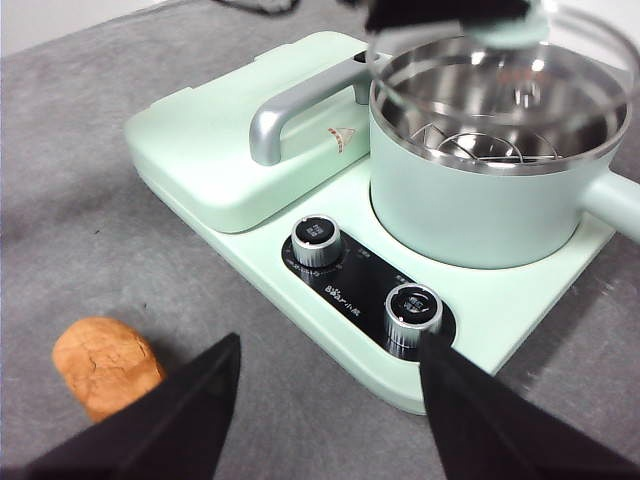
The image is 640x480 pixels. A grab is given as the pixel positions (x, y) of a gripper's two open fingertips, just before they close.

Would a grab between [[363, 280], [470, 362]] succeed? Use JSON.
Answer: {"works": true}

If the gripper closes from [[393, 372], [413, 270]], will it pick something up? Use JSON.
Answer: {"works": false, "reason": "blocked"}

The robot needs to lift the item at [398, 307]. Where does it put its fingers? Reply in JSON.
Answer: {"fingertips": [[367, 310], [460, 327]]}

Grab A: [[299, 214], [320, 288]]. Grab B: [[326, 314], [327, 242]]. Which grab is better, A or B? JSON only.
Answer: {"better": "A", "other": "finger_hits_object"}

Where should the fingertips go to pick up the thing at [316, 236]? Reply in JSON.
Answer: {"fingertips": [[295, 212], [348, 284]]}

